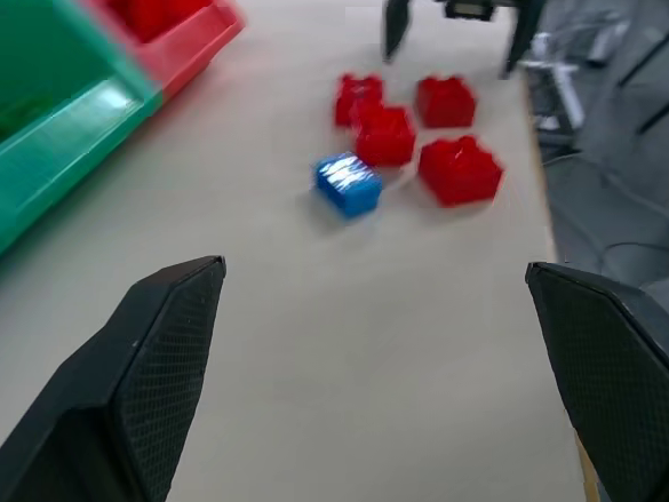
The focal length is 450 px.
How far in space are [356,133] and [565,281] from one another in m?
0.18

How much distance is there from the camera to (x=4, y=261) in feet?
0.66

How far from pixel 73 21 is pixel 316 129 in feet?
0.45

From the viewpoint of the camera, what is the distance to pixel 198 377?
8.3 cm

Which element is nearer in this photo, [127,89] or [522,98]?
[127,89]

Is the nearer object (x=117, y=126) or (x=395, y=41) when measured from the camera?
(x=117, y=126)

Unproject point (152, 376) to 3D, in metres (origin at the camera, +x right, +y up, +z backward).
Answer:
(-0.026, -0.018, -0.065)

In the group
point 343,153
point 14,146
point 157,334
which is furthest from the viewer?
point 343,153

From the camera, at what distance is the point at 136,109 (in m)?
0.23

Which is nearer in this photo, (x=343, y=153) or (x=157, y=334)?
(x=157, y=334)

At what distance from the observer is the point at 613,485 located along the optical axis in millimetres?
69

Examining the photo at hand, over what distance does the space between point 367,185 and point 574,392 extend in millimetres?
150

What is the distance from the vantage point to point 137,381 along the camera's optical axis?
6.2cm

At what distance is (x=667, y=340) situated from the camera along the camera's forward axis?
6.4cm

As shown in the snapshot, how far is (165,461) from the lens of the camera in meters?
0.07

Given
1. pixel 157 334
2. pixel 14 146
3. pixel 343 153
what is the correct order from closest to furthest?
pixel 157 334 < pixel 14 146 < pixel 343 153

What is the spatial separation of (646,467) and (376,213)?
0.17 metres

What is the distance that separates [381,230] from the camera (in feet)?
0.71

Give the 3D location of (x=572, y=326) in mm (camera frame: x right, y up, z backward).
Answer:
(45, -14, -83)

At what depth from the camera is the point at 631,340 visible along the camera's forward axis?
6.7 cm

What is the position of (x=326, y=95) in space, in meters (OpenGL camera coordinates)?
(-0.005, 0.108, -0.310)

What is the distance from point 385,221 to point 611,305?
0.15 m

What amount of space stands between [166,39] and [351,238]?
0.535 ft
